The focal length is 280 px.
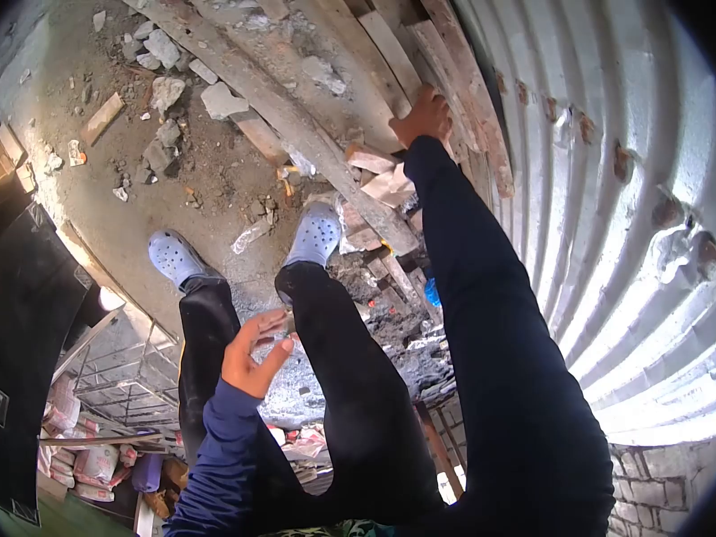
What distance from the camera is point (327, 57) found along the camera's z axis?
0.42m

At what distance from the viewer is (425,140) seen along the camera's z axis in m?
0.43

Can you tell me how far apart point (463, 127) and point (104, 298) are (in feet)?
3.66

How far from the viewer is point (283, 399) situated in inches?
53.09

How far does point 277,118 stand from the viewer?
48.5 cm

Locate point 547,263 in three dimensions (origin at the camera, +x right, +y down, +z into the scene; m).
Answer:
(0.424, -0.014, 0.507)

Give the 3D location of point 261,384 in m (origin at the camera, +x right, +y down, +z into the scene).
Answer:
(-0.117, 0.143, 0.303)

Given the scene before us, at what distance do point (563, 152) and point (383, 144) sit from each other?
0.40 meters

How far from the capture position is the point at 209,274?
683mm

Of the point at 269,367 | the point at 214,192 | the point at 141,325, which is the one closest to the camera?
the point at 269,367

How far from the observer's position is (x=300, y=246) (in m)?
0.70

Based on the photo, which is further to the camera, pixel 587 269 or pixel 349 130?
pixel 349 130

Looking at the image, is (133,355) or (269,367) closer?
(269,367)

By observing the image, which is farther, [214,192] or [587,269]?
[214,192]

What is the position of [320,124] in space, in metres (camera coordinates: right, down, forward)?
(-0.075, -0.310, 0.530)

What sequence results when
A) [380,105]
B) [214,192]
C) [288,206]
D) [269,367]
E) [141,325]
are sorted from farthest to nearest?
[141,325], [288,206], [214,192], [380,105], [269,367]

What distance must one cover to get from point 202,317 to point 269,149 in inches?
16.17

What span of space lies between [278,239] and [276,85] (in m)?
0.41

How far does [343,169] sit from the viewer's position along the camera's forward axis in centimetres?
58.9

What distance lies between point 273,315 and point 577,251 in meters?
0.50

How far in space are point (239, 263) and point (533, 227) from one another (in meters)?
0.77

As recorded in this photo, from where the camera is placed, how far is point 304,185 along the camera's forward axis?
658 mm

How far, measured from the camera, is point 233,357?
30.7 cm
